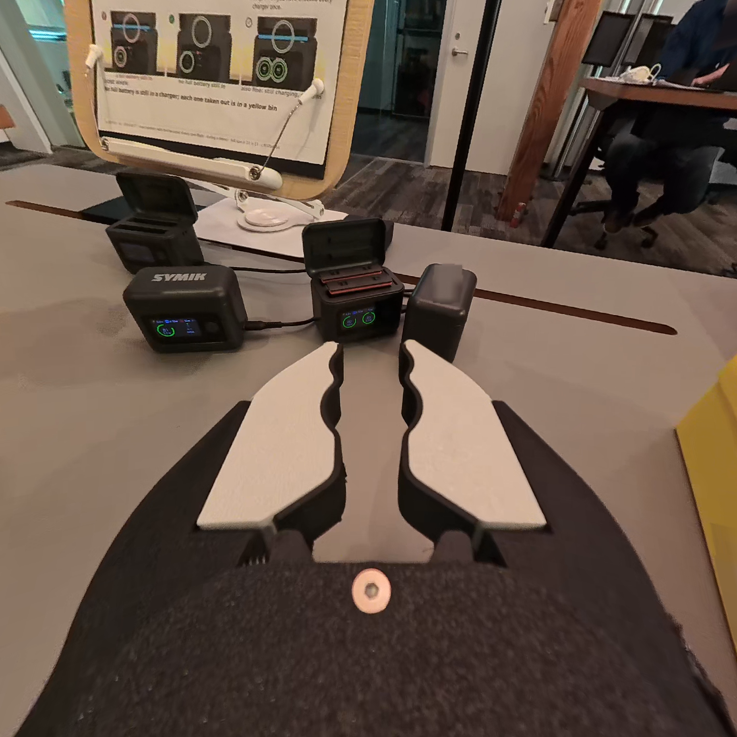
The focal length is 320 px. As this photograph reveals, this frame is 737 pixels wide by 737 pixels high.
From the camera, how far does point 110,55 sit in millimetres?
330

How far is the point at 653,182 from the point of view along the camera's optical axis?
3.225m

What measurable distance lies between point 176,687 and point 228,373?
0.794ft

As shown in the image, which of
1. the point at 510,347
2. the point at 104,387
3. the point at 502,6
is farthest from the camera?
the point at 502,6

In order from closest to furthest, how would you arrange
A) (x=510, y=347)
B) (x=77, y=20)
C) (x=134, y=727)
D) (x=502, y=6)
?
(x=134, y=727), (x=510, y=347), (x=77, y=20), (x=502, y=6)

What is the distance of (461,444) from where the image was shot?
8.0 cm

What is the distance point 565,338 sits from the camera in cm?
31.6

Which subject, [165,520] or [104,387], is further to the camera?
[104,387]

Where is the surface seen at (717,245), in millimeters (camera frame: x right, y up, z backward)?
(2515, 891, -2271)

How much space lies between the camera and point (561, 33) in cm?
169.9

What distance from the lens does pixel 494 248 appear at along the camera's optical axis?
1.499 feet

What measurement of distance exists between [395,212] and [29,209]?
225.6cm

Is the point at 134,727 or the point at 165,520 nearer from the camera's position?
the point at 134,727

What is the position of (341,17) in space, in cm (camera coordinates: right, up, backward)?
(-2.2, 28.3, -25.5)

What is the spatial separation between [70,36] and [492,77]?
3.688 meters

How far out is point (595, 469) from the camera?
0.215 m

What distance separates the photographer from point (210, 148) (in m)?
0.318

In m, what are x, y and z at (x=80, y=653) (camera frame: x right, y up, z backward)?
(-0.041, -0.041, -0.047)

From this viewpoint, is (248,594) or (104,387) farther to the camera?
(104,387)

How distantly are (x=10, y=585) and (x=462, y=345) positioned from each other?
1.065 ft

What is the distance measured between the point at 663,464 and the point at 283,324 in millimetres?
311

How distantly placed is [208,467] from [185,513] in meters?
0.011

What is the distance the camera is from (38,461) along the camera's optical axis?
0.667ft
